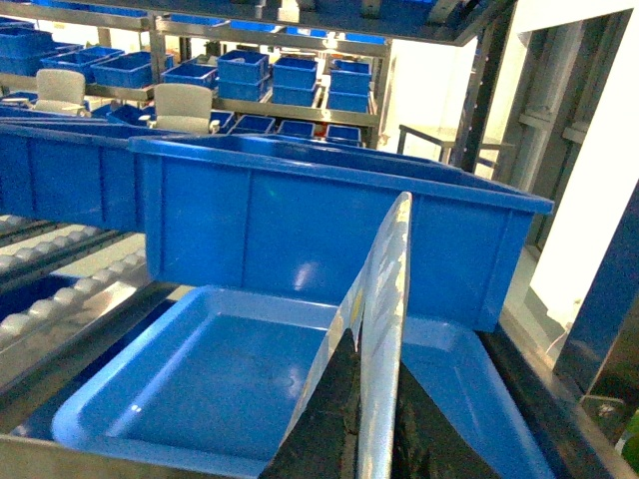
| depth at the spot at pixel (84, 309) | 42.2 cm. |
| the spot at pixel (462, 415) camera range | 36.0 cm. |
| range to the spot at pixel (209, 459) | 25.3 cm. |
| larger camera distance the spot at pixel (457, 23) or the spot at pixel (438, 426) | The spot at pixel (457, 23). |
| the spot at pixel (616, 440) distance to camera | 35.9 cm. |
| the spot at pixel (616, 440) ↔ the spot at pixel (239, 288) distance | 40.3 cm. |
